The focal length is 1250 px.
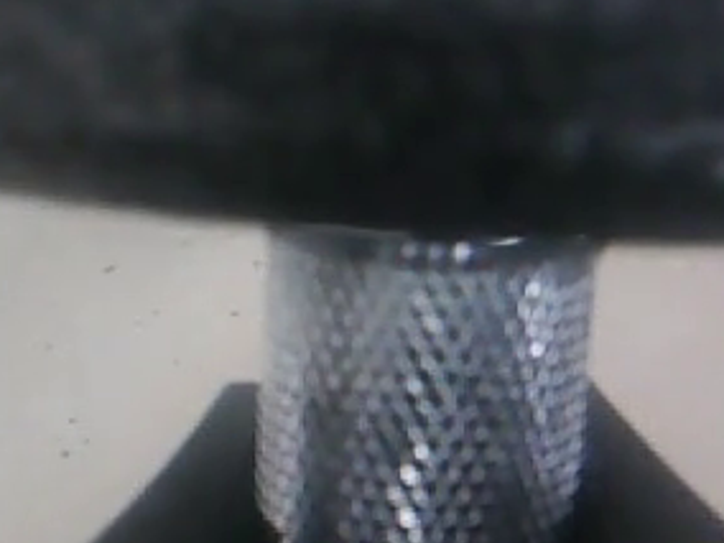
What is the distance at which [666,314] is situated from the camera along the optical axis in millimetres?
217

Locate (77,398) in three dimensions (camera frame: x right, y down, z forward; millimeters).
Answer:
(-47, 21, 211)

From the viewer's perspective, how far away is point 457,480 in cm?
9.4

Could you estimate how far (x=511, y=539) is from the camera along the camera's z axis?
0.10 meters

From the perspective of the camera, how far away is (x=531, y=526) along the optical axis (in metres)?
0.10

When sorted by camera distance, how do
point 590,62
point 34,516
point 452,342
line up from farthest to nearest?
point 34,516 > point 452,342 > point 590,62

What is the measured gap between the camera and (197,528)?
0.320 feet

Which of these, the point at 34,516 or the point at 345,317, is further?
the point at 34,516

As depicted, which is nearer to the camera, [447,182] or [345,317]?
[447,182]

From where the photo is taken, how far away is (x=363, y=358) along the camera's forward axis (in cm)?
9.4

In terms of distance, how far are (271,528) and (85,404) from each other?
0.378ft

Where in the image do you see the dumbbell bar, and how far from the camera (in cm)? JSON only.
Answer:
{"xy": [424, 406], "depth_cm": 9.3}

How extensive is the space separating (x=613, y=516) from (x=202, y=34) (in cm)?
5.1

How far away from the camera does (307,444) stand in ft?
0.32

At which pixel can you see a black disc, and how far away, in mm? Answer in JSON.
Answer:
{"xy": [439, 47], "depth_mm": 70}

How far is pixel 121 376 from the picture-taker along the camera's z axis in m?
0.21

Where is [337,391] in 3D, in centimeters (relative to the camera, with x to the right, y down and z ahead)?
(-0.2, 0.9, 9.5)

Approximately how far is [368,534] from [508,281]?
0.02m
